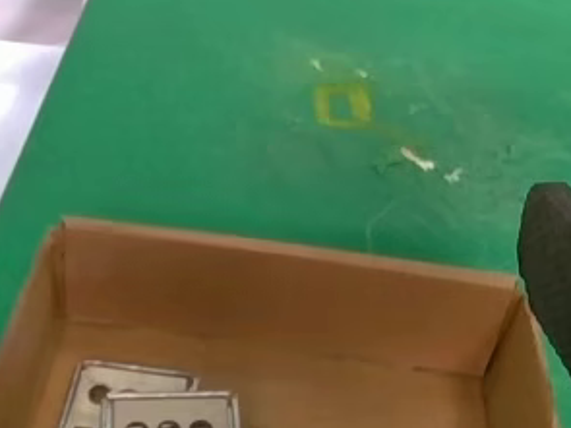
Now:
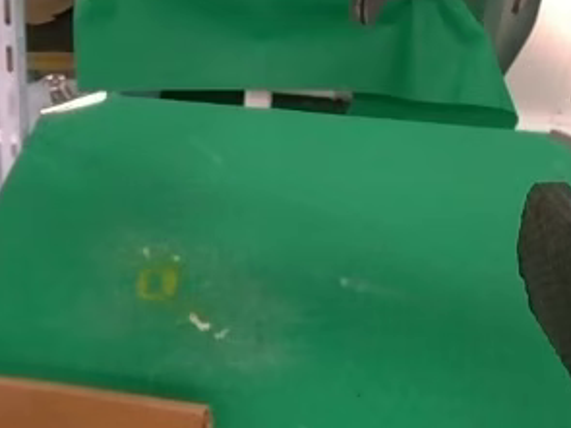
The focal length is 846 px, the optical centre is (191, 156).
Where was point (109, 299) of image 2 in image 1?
[280, 125]
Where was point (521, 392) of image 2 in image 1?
out of view
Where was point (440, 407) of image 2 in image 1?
out of view
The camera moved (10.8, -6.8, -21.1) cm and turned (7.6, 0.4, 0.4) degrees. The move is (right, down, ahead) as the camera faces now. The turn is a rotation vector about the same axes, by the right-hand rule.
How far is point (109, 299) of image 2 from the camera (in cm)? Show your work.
Match in image 1: (280, 125)
Lens distortion: small
Without the rotation = (280, 125) rotated by (-7.6, -0.4, -0.4) degrees = (275, 237)
Parallax in x = 275 − 109 = 166 px
Pixels from centre = 275 − 191 = 84 px
Depth = (focal length × move right − pixels from centre × move ahead) ÷ parallax = (846 × 10.8 − 84 × (-21.1)) ÷ 166 = (9136.8 − (-1772.4)) ÷ 166 = 10909.2 ÷ 166 = 65.7 cm
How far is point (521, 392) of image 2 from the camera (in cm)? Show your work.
Match in image 1: out of view, so can't triangulate
Depth by eye ≈ 59.6 cm
